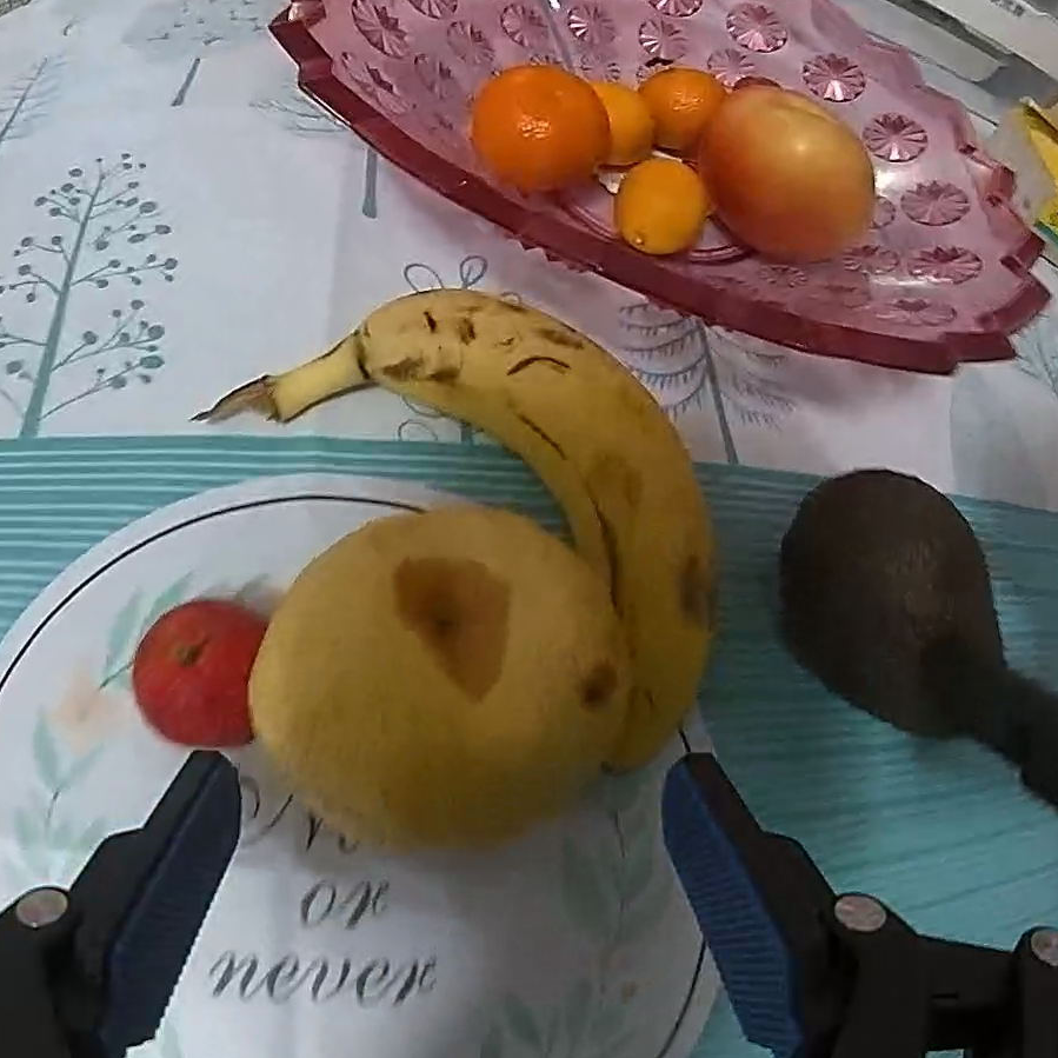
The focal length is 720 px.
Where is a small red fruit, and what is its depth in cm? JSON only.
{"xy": [195, 656], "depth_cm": 14.3}
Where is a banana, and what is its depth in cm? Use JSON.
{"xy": [477, 358], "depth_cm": 17.5}
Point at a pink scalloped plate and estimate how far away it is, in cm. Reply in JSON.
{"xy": [418, 7], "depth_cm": 21.2}
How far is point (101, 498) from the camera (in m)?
0.18
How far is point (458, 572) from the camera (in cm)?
13.0
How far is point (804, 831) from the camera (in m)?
0.17
